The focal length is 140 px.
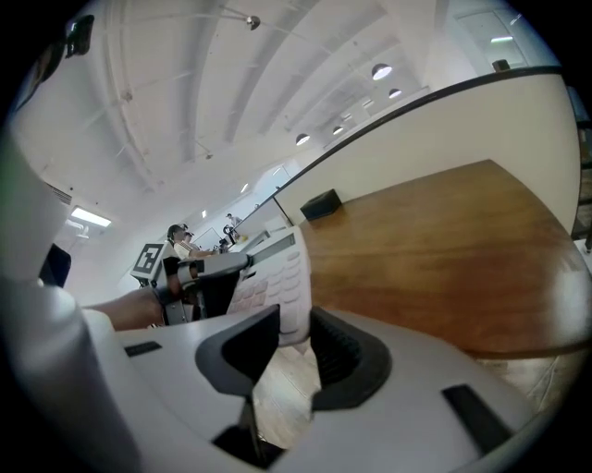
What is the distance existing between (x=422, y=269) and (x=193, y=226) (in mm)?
6118

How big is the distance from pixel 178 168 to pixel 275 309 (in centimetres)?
501.5

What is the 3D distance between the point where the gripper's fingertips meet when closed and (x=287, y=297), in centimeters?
1.0

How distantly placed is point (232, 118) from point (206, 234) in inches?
162.01

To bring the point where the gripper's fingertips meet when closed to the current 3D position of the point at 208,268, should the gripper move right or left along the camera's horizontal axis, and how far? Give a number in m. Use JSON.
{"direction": "left", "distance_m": 0.117}

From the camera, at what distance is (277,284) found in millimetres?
131

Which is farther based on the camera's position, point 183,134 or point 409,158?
point 183,134

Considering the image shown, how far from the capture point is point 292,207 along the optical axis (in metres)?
1.078

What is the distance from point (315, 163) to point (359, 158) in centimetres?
24.2

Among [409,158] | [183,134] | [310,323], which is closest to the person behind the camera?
[310,323]

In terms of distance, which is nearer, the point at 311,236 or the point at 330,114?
the point at 311,236

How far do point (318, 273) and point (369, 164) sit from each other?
1.736ft

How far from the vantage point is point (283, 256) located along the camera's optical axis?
15.2 centimetres

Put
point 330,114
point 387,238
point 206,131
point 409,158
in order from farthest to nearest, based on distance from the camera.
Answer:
point 330,114 → point 206,131 → point 409,158 → point 387,238

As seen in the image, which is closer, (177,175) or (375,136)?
(375,136)

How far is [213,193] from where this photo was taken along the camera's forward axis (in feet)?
14.061

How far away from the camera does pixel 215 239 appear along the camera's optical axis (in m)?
5.009

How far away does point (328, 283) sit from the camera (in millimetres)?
315

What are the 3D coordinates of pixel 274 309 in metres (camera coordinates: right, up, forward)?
(-0.017, -0.056, 0.098)

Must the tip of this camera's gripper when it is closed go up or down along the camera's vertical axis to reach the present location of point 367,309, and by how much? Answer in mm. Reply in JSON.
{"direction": "down", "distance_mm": 70}

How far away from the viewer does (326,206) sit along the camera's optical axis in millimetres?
706

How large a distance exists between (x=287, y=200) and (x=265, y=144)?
14.995ft

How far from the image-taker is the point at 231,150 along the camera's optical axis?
3830 millimetres

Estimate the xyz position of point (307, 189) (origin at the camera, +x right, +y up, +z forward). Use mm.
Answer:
(68, 297, 870)

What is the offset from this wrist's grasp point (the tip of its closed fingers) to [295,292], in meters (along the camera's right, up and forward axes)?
(0.006, 0.004, 0.010)

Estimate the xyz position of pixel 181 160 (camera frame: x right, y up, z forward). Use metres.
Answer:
(-3.229, 2.128, 2.970)

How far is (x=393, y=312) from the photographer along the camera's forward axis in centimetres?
17.0
